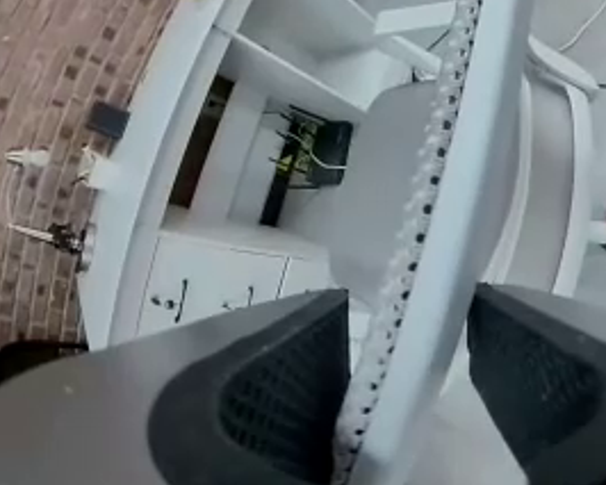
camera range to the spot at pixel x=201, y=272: 93.2 cm
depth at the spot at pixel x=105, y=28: 102.3 cm
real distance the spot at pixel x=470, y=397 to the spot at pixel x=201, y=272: 76.1 cm
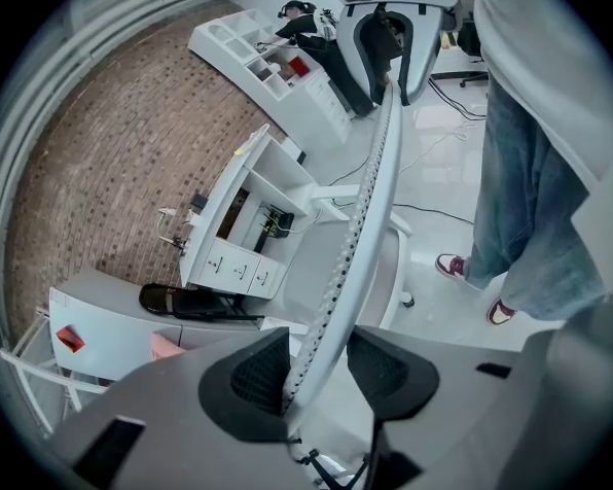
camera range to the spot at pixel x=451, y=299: 55.4 cm
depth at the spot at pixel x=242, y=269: 107.1 cm
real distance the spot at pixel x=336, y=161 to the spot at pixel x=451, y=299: 150.9 cm
